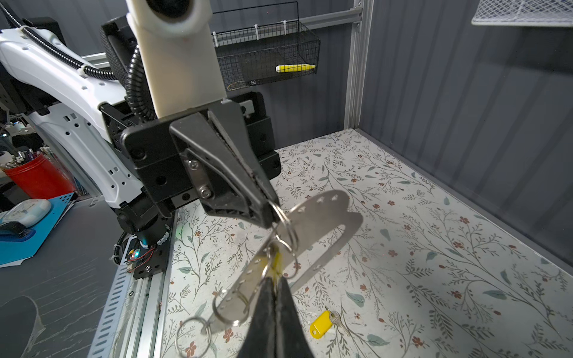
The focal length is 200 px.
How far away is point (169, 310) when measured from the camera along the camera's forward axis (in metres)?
0.394

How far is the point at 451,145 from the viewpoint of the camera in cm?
53.0

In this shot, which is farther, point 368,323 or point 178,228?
point 178,228

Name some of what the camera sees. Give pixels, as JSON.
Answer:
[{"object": "small yellow plastic key tag", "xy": [275, 263]}]

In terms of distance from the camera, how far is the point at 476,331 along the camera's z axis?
310 mm

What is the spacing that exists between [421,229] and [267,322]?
0.512 meters

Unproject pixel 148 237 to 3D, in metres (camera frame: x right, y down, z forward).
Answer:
(-0.306, 0.143, 0.483)

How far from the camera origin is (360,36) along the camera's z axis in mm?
703

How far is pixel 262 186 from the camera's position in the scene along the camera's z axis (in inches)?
3.54

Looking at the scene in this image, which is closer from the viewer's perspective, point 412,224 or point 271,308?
point 271,308

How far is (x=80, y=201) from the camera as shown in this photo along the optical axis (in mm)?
703

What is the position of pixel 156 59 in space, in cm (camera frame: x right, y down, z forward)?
(-6.7, -6.1, 11.4)

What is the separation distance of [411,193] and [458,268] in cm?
19.4

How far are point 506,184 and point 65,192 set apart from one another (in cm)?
129.3

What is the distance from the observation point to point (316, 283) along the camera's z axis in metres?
0.394

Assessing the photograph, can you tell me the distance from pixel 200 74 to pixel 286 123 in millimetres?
703

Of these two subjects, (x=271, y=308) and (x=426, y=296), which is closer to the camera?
(x=271, y=308)

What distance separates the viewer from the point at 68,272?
19.13 inches
